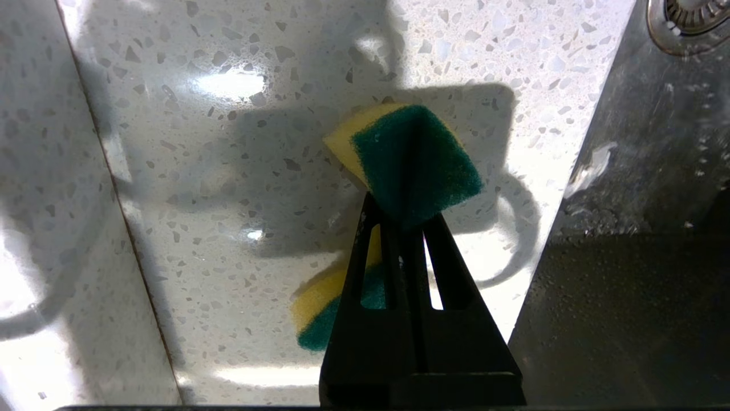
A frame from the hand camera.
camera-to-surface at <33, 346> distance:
3.7 inches
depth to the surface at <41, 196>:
3.5 inches
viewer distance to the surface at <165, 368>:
6.2 inches
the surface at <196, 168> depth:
4.8 inches
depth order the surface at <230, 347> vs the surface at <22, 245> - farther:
the surface at <230, 347>
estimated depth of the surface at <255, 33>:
4.1 inches
